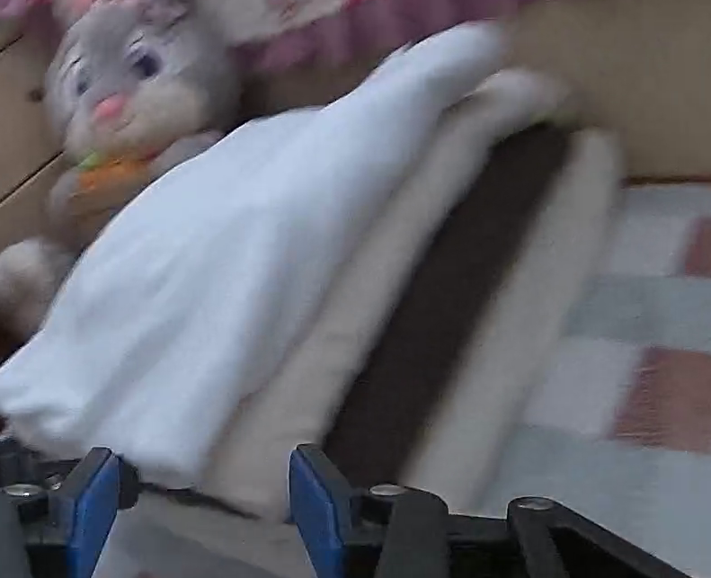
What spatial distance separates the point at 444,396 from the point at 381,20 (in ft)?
1.179

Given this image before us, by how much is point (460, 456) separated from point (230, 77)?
493mm

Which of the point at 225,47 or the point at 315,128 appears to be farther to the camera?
the point at 225,47

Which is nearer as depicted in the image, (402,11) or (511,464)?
(511,464)

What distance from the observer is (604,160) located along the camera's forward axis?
1.601 ft

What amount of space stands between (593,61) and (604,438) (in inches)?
11.21

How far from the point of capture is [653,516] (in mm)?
291

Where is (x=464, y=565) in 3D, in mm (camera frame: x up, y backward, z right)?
(-40, -92, 17)

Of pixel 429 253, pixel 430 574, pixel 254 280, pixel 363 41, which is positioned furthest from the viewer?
pixel 363 41

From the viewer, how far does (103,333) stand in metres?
0.363

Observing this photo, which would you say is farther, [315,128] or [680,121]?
[680,121]

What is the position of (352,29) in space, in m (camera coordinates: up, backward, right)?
(0.237, -0.586, 0.005)

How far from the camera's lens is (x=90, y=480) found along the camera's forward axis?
10.5cm

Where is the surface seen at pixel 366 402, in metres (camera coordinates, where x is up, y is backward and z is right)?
(-0.053, -0.317, 0.006)

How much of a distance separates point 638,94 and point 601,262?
0.134 m

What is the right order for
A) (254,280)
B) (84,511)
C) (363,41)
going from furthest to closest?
(363,41) > (254,280) > (84,511)

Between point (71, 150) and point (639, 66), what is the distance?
536 millimetres

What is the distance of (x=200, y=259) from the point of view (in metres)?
0.319

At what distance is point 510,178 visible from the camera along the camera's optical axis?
42.0 centimetres

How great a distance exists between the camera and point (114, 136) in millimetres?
620

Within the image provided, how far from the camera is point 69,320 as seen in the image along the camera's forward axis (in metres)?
0.406

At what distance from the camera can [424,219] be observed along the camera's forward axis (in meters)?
0.355

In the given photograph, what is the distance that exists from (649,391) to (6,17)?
2.381 feet
